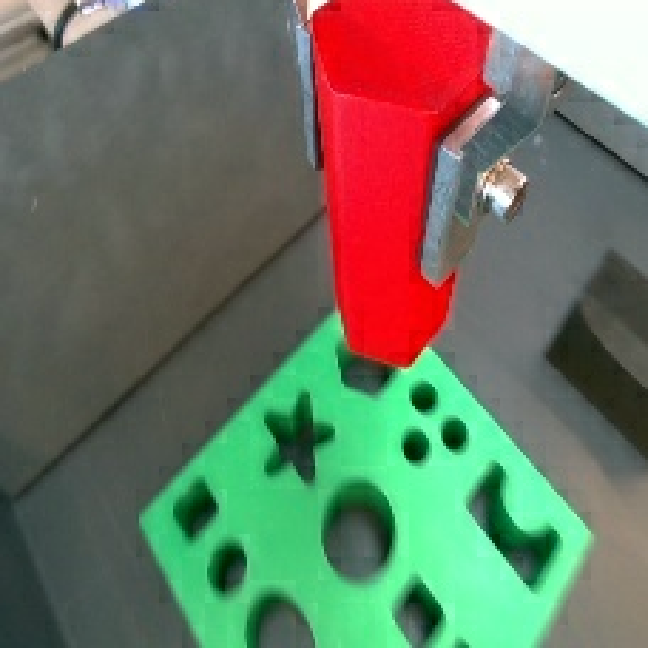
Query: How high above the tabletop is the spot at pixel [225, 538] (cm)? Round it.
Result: approximately 5 centimetres
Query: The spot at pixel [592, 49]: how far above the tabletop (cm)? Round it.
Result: approximately 34 centimetres
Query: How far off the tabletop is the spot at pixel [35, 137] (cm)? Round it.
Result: approximately 14 centimetres
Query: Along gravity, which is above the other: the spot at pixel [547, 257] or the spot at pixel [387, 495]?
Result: the spot at pixel [387, 495]
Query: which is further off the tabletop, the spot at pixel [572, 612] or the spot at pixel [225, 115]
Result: the spot at pixel [225, 115]
